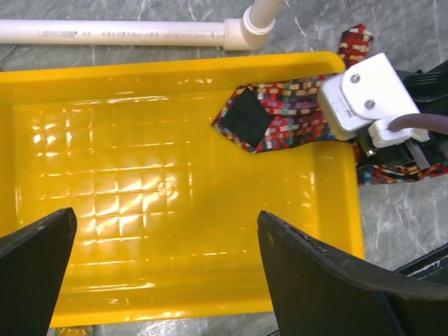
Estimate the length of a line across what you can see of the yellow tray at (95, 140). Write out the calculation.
Real span: about 24.5 cm
Opposite edges: (155, 63), (172, 318)
Span in the image = sqrt((172 - 155)^2 + (318 - 63)^2) = 256 px
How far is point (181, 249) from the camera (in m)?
0.361
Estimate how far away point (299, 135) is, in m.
0.344
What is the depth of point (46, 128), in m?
0.365
